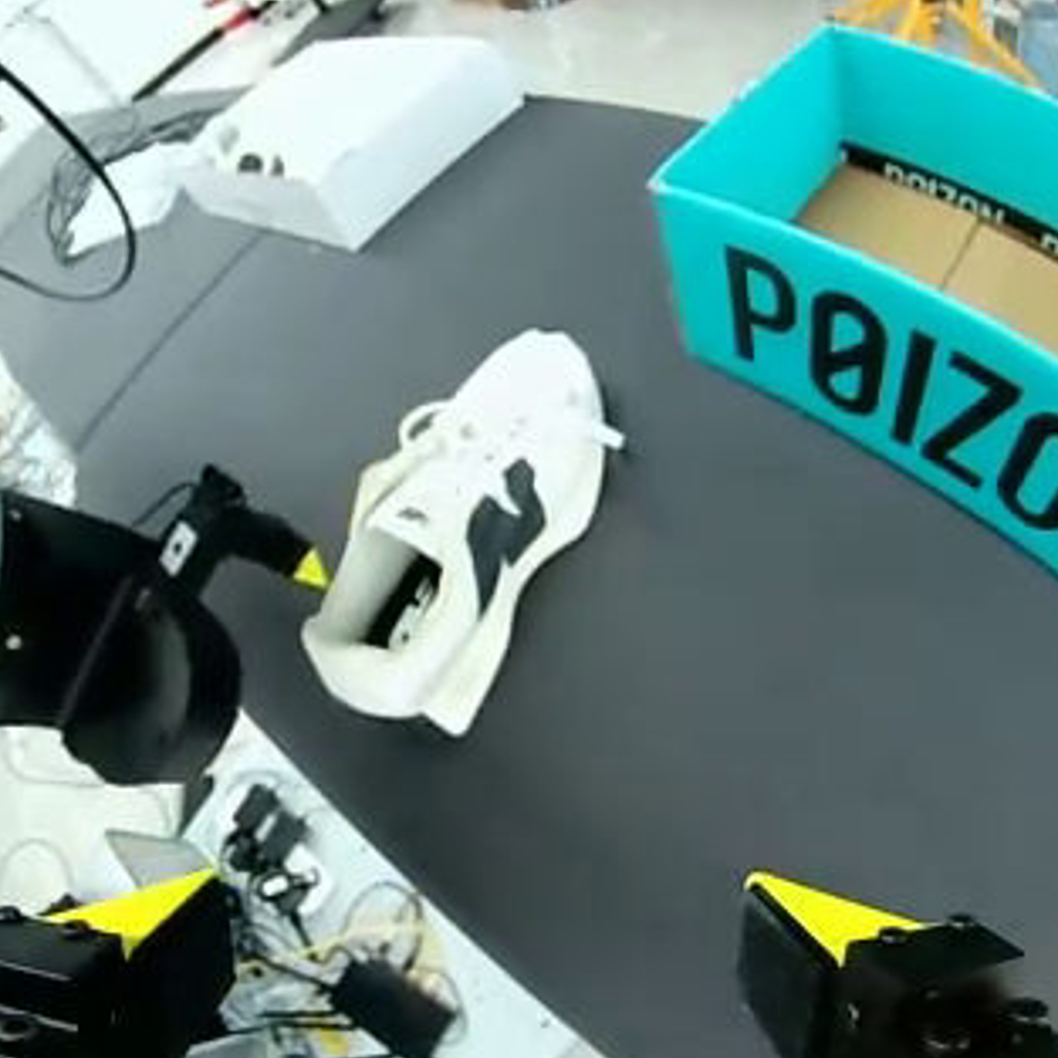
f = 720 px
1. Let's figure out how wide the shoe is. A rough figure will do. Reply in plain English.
The physical width of the shoe comes out to 12 cm.
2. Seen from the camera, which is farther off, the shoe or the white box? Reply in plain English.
Between the shoe and the white box, the object deeper in the scene is the white box.
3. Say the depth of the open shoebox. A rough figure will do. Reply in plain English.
The open shoebox sits 26 cm from the camera.
